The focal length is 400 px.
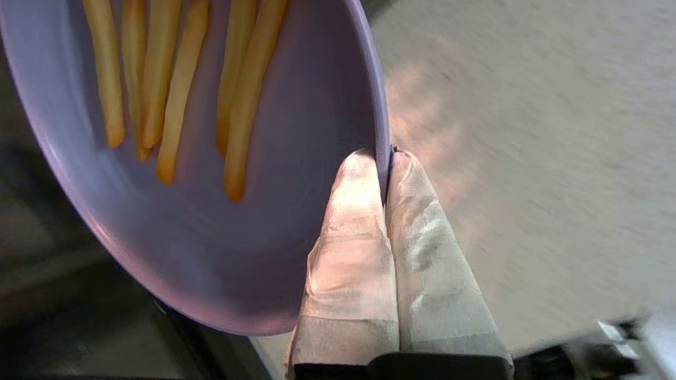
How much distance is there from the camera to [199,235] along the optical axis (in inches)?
7.63

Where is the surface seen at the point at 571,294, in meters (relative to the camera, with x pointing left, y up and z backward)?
(-0.146, -0.065, -0.245)

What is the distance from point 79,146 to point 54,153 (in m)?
0.011

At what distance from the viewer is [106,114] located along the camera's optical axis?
0.605 ft

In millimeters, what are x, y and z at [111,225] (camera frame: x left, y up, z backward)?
(114, -18, -201)

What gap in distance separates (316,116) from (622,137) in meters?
0.179

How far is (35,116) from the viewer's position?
189 mm

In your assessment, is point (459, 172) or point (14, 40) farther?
point (459, 172)

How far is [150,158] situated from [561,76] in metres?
0.226

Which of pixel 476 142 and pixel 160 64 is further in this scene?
pixel 476 142

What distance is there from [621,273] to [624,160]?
0.222ft

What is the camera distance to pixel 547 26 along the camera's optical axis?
0.713 feet

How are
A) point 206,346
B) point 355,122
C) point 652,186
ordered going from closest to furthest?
point 355,122, point 652,186, point 206,346

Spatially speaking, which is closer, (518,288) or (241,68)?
(241,68)

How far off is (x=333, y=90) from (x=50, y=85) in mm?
145

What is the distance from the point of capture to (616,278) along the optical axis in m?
0.233

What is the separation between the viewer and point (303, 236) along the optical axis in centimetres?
16.4

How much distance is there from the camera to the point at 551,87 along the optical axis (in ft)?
0.733

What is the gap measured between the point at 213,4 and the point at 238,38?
2.1 centimetres

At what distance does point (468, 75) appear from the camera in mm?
239

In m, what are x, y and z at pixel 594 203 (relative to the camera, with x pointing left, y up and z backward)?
(-0.150, -0.008, -0.229)

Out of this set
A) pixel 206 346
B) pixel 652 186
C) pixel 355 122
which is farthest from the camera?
pixel 206 346

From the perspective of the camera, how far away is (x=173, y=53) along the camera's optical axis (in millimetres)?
168
